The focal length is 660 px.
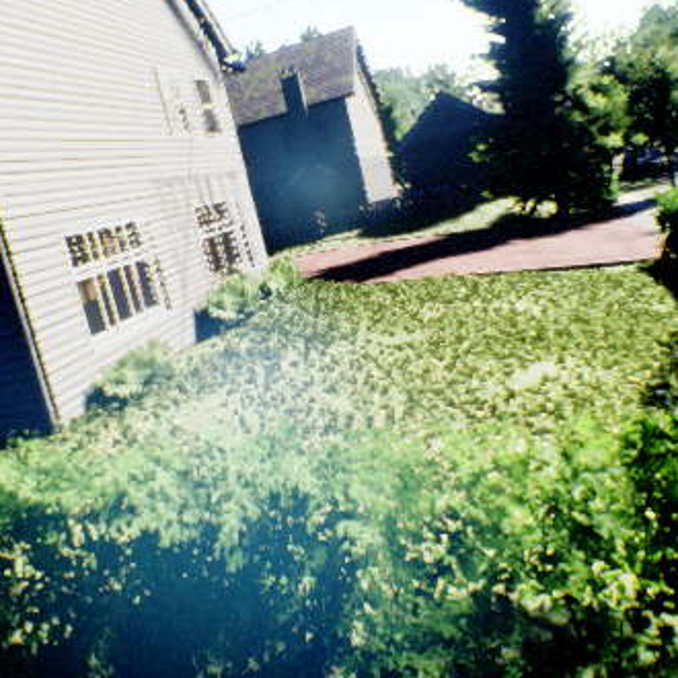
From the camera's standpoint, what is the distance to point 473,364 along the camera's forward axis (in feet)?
35.5

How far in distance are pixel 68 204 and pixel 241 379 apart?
4057 millimetres

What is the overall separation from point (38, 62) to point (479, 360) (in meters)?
8.72

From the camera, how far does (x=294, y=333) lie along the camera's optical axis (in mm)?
12831

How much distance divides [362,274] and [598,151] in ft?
40.3

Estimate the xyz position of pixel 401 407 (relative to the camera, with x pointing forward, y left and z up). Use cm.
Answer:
(955, -86, -93)

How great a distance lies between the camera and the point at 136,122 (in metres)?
12.9

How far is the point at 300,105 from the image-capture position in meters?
34.2

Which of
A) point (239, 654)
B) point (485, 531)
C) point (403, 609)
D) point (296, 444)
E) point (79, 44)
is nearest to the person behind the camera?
point (485, 531)

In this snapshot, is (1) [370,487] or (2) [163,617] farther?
(2) [163,617]

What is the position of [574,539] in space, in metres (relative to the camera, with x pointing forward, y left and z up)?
(4.07, -1.34, -1.13)

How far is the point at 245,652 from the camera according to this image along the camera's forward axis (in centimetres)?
495

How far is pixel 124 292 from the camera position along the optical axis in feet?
65.8

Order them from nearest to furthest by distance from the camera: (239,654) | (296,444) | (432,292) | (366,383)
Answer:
1. (239,654)
2. (296,444)
3. (366,383)
4. (432,292)

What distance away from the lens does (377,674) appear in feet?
14.7

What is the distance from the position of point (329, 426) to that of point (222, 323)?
5907 mm

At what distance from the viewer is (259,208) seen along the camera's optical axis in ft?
121

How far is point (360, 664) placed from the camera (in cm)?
469

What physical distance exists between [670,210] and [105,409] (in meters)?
13.4

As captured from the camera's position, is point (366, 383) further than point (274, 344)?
No

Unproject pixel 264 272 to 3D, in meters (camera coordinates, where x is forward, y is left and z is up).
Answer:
(17.74, 2.08, 1.86)

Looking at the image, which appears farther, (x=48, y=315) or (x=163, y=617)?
(x=48, y=315)

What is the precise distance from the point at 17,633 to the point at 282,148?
3278cm
